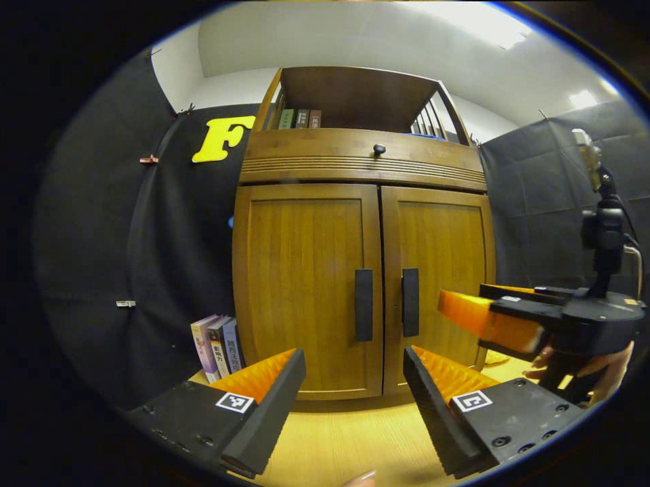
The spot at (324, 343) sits 15.3 in from the camera.
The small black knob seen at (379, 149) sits 15.9 in from the camera.
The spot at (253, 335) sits 14.8 in from the camera.
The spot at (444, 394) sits 2.6 in from the camera.
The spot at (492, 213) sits 40.2 in from the camera.
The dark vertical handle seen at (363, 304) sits 14.1 in from the camera.
